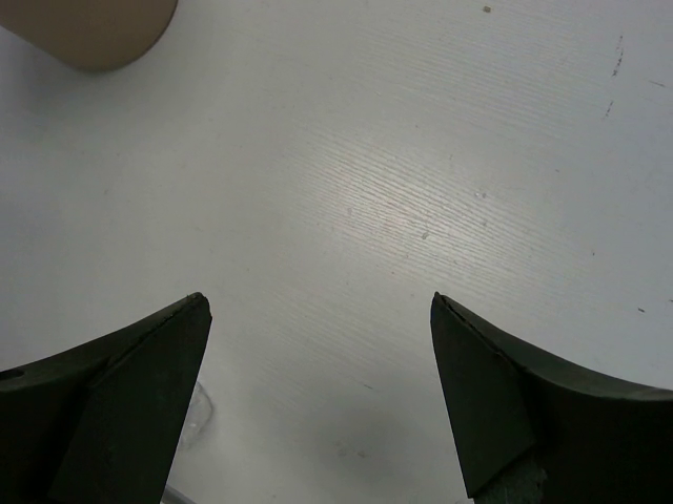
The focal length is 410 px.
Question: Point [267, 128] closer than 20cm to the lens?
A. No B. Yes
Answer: A. No

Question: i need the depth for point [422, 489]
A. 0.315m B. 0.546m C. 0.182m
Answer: A. 0.315m

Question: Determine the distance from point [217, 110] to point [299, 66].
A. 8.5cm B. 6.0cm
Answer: A. 8.5cm

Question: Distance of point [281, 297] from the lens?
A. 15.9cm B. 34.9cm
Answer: B. 34.9cm

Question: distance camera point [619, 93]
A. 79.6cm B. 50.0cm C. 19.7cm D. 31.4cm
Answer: D. 31.4cm

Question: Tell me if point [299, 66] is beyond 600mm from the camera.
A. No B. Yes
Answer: A. No

